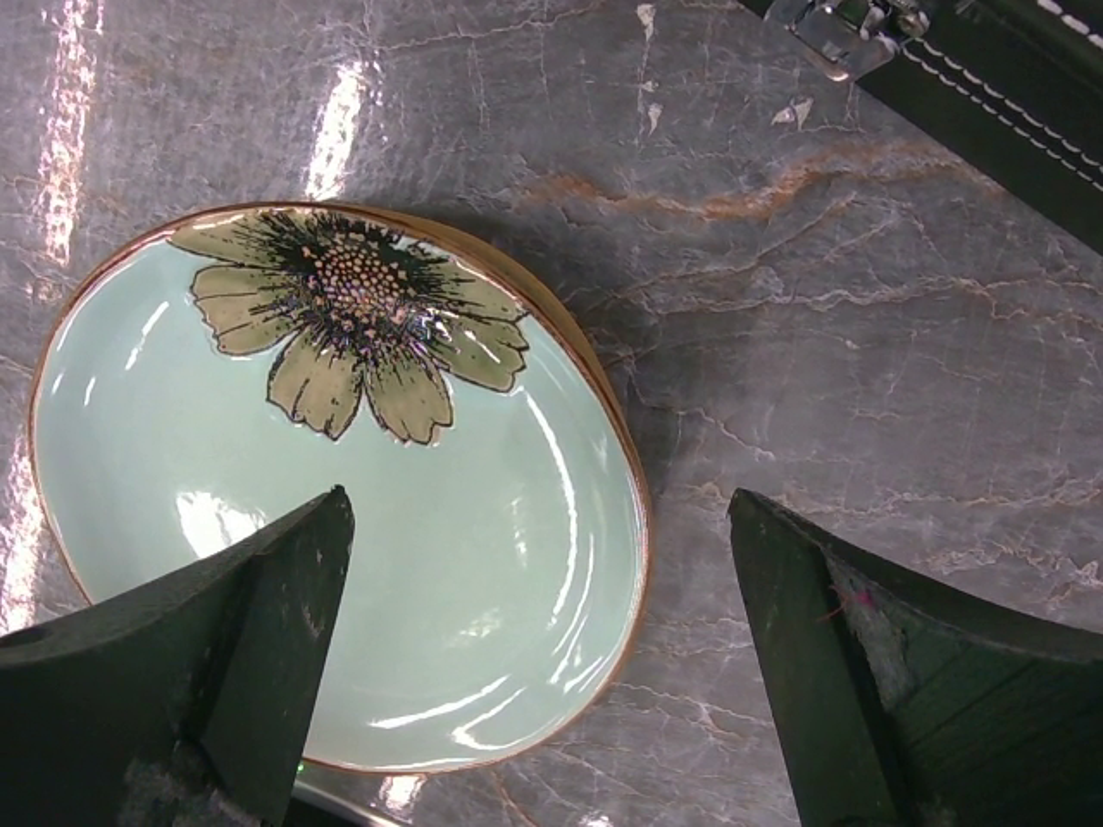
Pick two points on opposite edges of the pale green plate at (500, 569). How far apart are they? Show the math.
Physical size ≈ 19.1 cm
Edge pixels: (89, 282), (614, 668)
Apparent size = √((614 − 89)² + (668 − 282)²) = 652 px
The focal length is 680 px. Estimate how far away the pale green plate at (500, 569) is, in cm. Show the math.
Depth = focal length × physical size ÷ apparent size = 680 × 19.1 ÷ 652 = 19.9 cm
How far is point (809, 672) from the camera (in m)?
0.106
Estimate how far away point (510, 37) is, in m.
0.187
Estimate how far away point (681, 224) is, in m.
0.198
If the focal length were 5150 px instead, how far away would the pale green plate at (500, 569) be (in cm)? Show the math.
Depth = focal length × physical size ÷ apparent size = 5150 × 19.1 ÷ 652 = 150.9 cm
